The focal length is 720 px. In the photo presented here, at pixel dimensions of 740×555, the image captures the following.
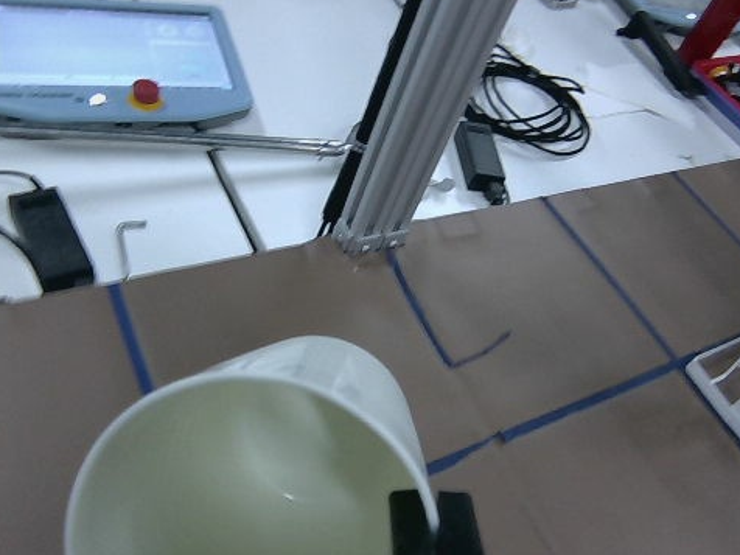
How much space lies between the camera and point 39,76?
78.8 centimetres

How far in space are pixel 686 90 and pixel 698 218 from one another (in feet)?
1.55

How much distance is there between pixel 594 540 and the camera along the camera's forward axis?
56.4 centimetres

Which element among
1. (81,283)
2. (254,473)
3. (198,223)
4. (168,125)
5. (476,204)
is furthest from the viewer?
(476,204)

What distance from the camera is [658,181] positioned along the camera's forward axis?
0.93 m

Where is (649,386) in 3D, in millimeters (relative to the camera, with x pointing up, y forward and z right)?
(-105, 688, 268)

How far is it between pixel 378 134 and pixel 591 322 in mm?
302

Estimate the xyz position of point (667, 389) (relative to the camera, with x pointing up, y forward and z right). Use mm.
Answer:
(-109, 693, 289)

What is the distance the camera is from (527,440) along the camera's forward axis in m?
0.61

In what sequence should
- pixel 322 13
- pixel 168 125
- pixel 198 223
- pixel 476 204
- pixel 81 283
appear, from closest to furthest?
pixel 81 283 → pixel 198 223 → pixel 168 125 → pixel 476 204 → pixel 322 13

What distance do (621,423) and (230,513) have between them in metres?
0.52

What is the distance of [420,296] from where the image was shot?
2.216 ft

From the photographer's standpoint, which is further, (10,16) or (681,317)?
(10,16)

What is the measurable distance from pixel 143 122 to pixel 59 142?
89 millimetres

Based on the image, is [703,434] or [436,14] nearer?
[436,14]

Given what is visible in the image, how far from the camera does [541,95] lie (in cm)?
112.0

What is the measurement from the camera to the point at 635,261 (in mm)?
806

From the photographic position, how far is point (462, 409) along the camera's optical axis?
0.61 m

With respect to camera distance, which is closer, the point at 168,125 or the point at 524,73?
the point at 168,125

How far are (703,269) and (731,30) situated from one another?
693mm

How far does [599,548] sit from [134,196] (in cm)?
55.3

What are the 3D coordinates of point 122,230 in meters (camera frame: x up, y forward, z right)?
(0.046, 0.722, -0.246)

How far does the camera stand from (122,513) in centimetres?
18.4
